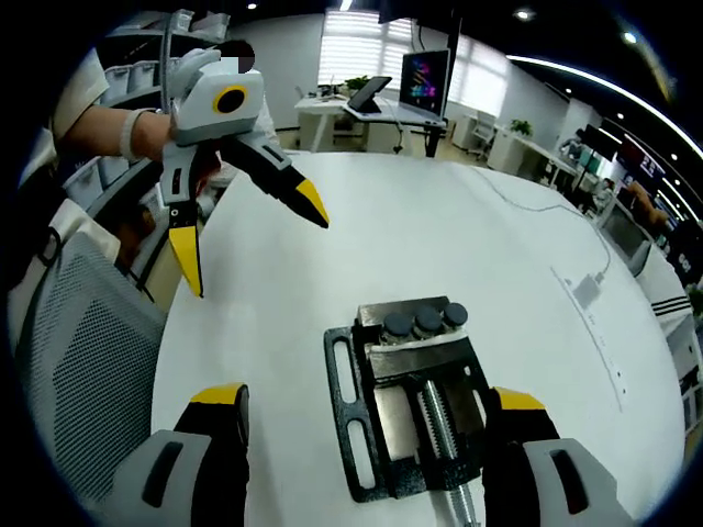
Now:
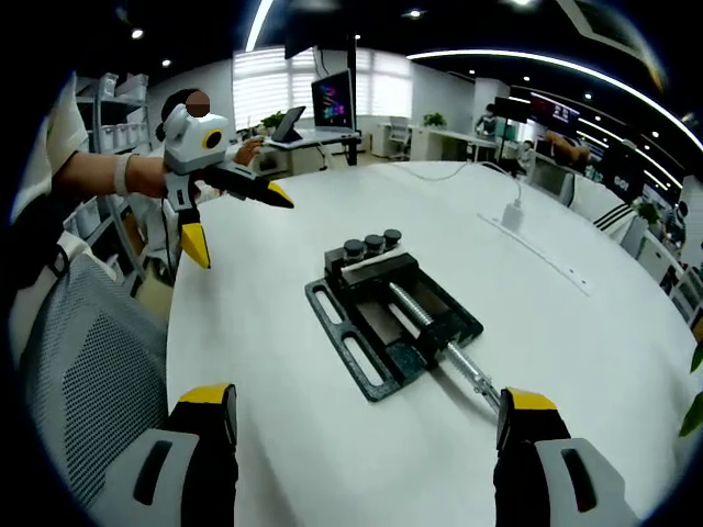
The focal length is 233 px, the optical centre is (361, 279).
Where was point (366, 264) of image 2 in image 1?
[407, 347]
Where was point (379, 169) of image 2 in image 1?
[458, 171]
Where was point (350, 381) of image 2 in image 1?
[341, 468]
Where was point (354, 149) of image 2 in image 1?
[436, 137]
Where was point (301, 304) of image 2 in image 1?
[315, 354]
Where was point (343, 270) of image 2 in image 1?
[374, 349]
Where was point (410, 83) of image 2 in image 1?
[504, 83]
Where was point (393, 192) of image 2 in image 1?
[470, 209]
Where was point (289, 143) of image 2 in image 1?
[364, 114]
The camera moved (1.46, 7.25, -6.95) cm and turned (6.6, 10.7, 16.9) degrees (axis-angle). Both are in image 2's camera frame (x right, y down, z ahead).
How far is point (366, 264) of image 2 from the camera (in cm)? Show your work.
Match in image 1: (407, 347)
Lens distortion: small
Corrected for the turn = (407, 347) rotated by (-6.6, -10.7, -16.9) degrees = (386, 364)
Shift in y = 364 − 264 = 100 px
Pixels from centre = 364 − 279 = 85 px
Depth = (focal length × move down − pixels from centre × move ahead) / shift = (233 × 7.25 − 85 × (-6.95)) / 100 = (1689.25 − (-590.75)) / 100 = 2280 / 100 = 22.8 cm
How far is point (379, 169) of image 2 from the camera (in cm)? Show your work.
Match in image 1: (458, 171)
Lens distortion: too large to triangulate
Depth by eye ≈ 68.6 cm
